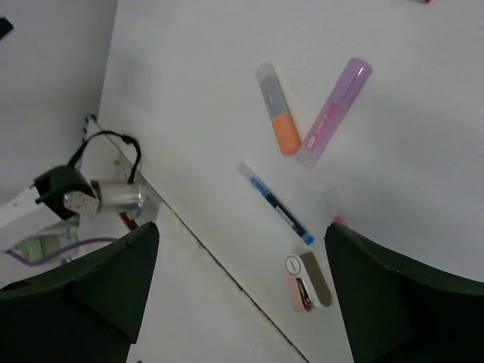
### The arm nudges the lilac marker at (357, 72) directly toward the blue pen at (254, 181). In which image direction does the lilac marker at (357, 72) move, left or right?
left

### A tray lid slides in from the camera's right side. Which is hidden first: the blue pen at (254, 181) or the lilac marker at (357, 72)?
the lilac marker

